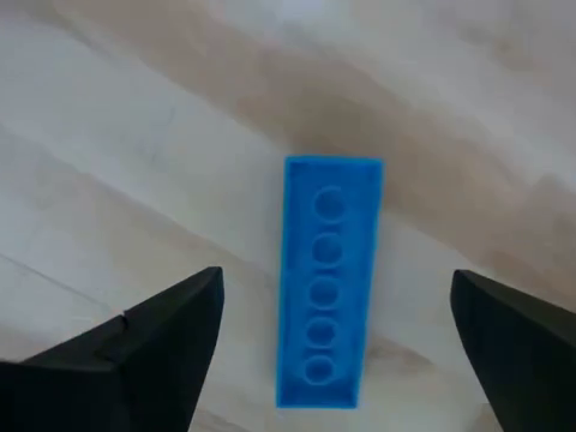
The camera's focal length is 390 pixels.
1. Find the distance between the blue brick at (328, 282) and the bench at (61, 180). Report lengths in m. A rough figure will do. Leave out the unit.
0.10
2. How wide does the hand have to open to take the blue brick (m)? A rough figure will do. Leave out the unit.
0.03
